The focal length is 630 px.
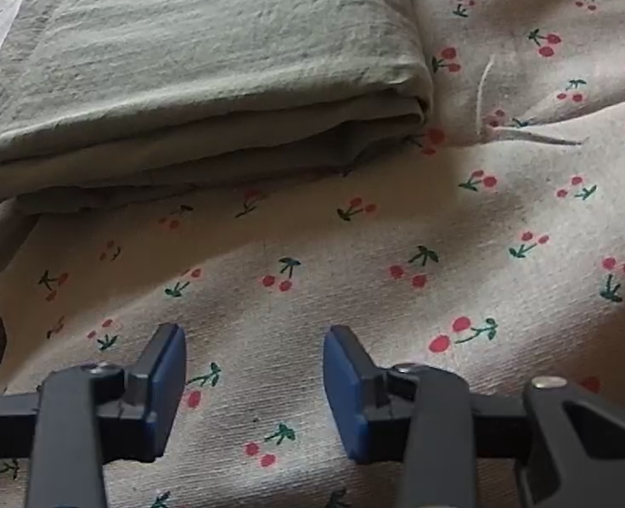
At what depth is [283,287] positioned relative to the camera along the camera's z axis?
0.191 m

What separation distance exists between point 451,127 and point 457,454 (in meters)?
0.163

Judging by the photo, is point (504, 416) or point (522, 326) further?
point (522, 326)

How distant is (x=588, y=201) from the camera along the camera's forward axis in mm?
177

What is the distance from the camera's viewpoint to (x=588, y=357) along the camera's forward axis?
0.149 meters

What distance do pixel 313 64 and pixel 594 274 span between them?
116 millimetres

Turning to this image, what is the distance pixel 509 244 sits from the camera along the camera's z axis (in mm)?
182

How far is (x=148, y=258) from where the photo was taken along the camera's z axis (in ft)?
0.722

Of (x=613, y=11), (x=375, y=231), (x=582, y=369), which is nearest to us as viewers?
(x=582, y=369)

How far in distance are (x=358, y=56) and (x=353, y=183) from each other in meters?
0.043

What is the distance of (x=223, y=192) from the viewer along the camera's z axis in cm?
23.3

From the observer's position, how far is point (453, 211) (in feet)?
0.631

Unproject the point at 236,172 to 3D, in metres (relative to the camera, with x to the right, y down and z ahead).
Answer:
(-0.027, -0.030, 0.227)

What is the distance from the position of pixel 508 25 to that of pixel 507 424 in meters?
0.205

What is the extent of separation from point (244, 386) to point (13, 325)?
11.5 centimetres

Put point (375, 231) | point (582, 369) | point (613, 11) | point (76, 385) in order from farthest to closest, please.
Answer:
point (613, 11) > point (375, 231) > point (582, 369) > point (76, 385)

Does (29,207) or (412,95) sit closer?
(412,95)

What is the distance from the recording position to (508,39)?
24.2cm

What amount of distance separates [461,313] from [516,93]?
0.099m

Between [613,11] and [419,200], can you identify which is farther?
[613,11]

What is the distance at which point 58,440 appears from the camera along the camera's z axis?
0.072 m

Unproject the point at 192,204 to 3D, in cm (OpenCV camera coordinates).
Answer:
(-4.5, -1.8, 23.3)

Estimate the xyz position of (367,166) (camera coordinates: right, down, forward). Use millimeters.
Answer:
(19, -30, 215)
